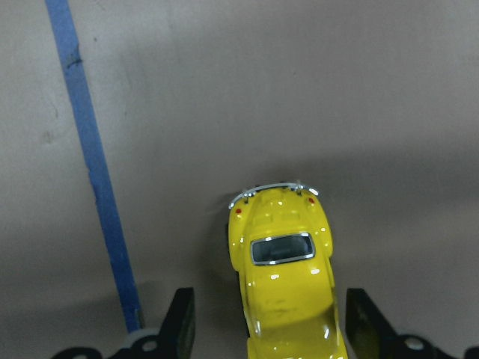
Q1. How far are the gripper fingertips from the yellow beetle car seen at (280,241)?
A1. 3.6 centimetres

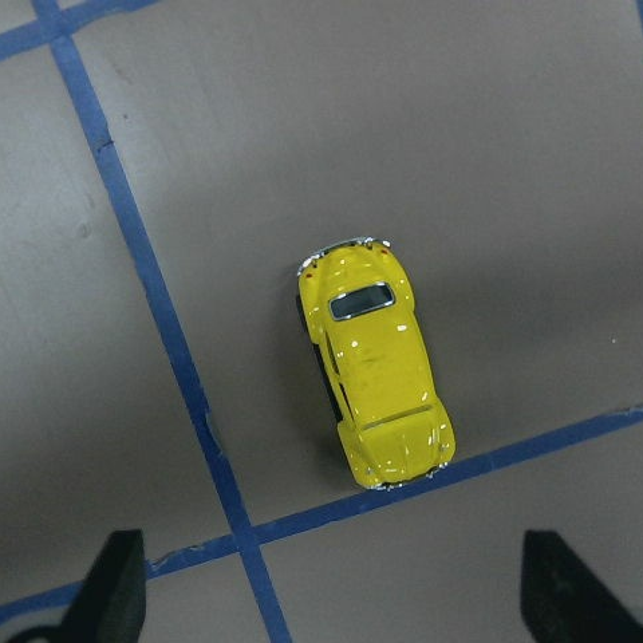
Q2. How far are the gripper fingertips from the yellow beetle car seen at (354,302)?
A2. 10.7 centimetres

